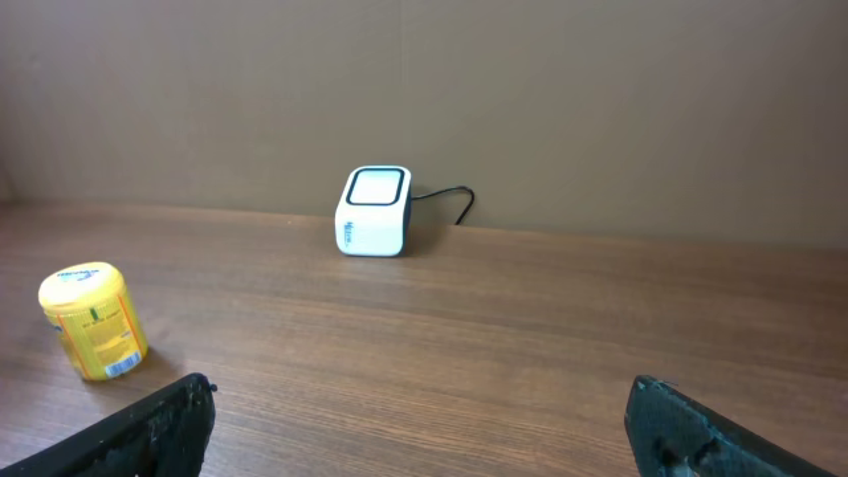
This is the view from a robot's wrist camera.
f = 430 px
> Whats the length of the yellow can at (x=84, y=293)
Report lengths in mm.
~98 millimeters
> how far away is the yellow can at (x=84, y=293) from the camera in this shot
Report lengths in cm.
~33.7 centimeters
